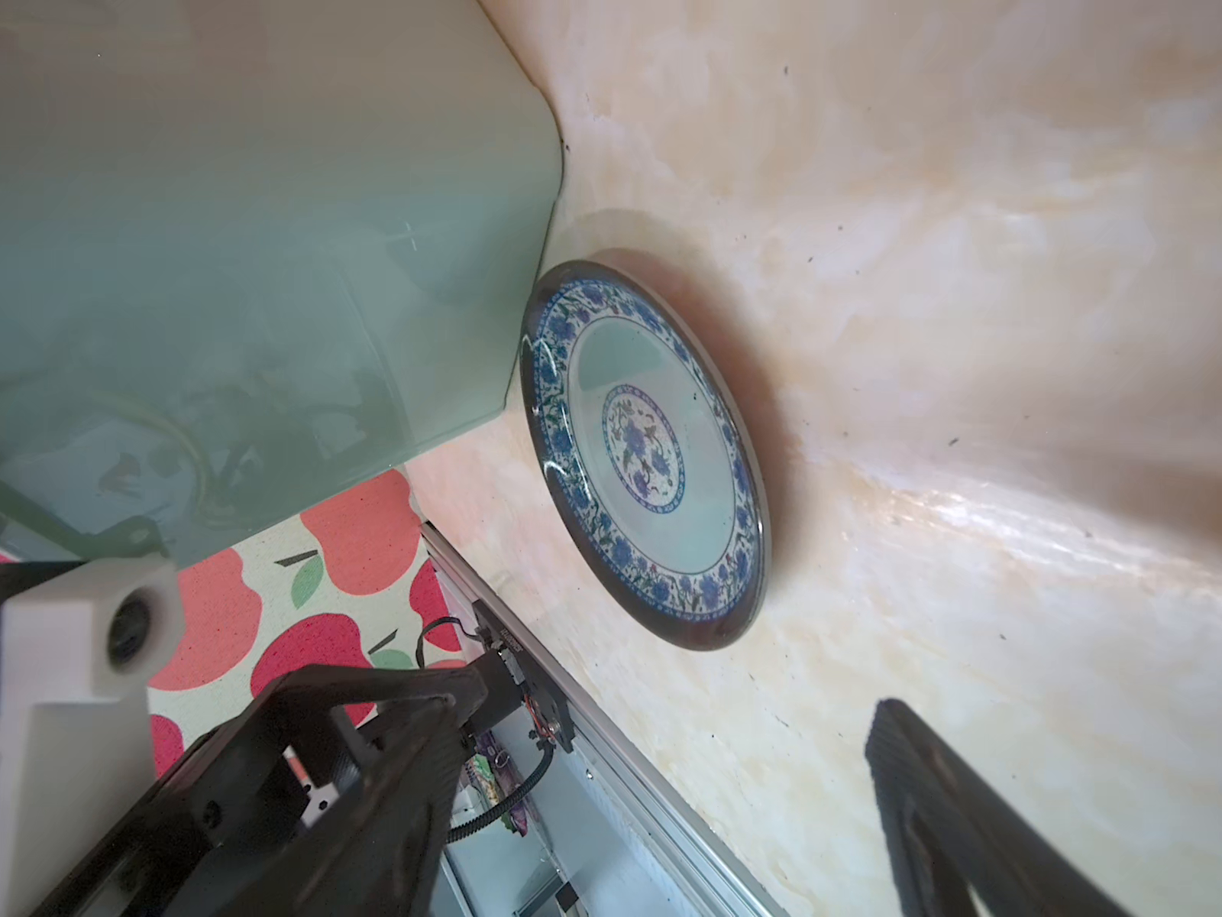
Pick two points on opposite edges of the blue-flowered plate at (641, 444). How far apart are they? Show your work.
True span ≈ 14.7 cm
Edges: (556, 266), (732, 641)
Span in the image = √((732 − 556)² + (641 − 266)²) = 414 px
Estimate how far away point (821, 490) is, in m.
0.153
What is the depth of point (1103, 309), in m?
0.091
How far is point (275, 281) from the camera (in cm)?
14.8
